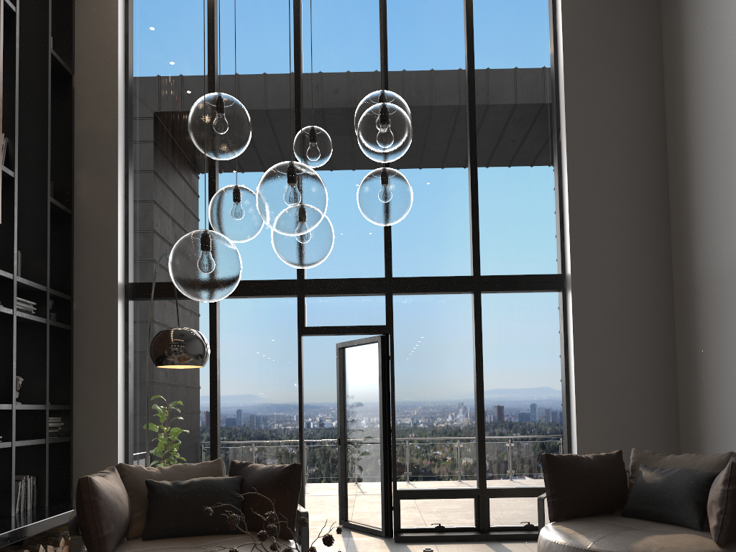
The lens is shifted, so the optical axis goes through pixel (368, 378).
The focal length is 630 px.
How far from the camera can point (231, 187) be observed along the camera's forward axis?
8.55 feet

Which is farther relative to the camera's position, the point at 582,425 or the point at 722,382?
the point at 582,425

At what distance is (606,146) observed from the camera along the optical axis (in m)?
5.99

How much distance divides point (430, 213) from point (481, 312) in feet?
3.62

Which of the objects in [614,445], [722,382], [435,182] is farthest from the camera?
[435,182]

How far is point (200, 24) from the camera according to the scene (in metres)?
6.36

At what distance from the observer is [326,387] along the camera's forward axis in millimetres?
23650

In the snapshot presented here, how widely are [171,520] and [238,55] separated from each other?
15.5ft

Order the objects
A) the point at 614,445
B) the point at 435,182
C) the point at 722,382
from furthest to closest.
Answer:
the point at 435,182, the point at 614,445, the point at 722,382

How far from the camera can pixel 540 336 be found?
20.3 feet

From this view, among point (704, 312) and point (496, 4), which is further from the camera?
point (496, 4)

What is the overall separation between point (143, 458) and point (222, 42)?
13.9 ft

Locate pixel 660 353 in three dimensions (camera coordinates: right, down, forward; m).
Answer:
(2.73, -0.23, 5.89)

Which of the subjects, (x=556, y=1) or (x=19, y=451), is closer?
(x=19, y=451)

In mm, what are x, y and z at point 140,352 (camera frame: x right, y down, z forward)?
(-2239, -255, 6193)

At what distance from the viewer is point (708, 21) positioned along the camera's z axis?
5.23 meters

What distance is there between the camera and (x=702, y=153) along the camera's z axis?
5.36 metres

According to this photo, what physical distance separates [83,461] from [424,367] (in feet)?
11.0

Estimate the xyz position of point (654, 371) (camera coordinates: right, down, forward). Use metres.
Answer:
(2.68, -0.06, 5.88)

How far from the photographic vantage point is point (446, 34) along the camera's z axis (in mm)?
6335

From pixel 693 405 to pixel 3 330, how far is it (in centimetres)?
582

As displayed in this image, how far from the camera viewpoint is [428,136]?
6284 millimetres

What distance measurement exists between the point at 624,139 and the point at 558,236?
3.51ft
